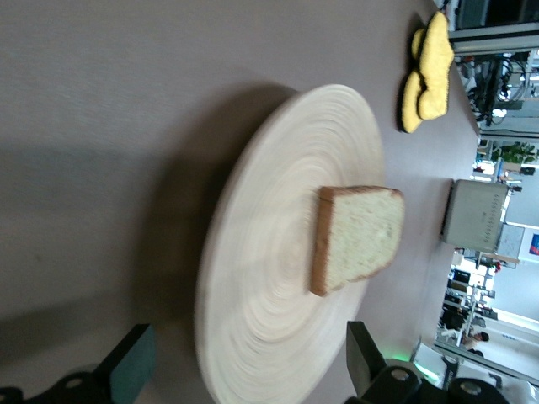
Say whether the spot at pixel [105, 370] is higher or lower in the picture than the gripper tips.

lower

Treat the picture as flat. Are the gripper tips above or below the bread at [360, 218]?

below

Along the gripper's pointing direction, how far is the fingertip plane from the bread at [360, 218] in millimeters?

about 200mm

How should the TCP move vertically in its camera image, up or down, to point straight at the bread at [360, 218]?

up

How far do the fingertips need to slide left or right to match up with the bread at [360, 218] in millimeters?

right: 107mm

